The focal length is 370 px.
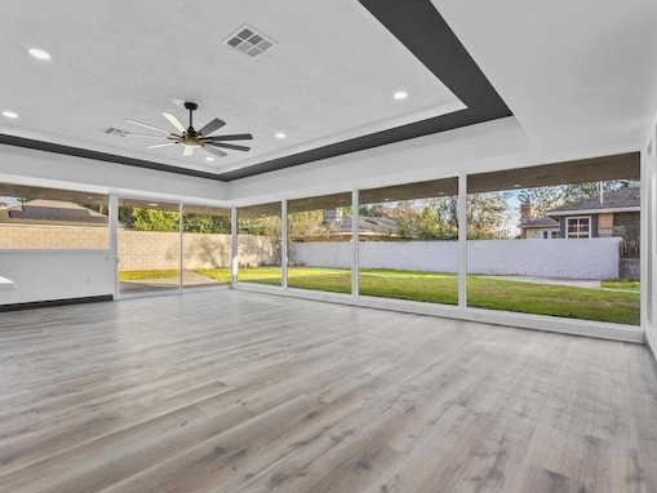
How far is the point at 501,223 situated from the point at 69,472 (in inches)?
224

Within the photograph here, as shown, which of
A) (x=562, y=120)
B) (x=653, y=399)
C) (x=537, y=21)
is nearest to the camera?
(x=537, y=21)

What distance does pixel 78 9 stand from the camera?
8.34 feet

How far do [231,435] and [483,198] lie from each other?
16.7 ft

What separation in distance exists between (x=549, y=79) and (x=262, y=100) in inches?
110

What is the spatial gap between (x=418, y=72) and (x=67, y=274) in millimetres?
7049

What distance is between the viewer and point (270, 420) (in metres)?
2.30

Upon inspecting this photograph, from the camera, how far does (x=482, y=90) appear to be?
3.96 m

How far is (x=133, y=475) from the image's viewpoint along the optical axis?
1.70 m

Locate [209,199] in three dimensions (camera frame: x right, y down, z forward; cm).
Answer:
(-283, -111, 854)

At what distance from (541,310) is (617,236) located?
1.36m

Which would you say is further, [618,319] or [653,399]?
[618,319]

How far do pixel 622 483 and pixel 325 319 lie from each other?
4017 millimetres

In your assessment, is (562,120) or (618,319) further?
(618,319)

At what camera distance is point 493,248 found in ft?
18.8

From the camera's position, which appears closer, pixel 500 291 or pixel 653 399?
pixel 653 399

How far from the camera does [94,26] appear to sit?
2737 mm

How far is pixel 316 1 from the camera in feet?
8.34

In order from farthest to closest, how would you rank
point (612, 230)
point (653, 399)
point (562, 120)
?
point (612, 230), point (562, 120), point (653, 399)

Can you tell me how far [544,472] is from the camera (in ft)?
6.06

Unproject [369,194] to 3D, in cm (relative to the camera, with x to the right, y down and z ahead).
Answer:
(80, -104, 738)

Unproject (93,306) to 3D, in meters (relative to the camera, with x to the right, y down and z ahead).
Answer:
(-4.43, 1.13, 6.66)

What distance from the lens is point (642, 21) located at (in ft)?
6.98
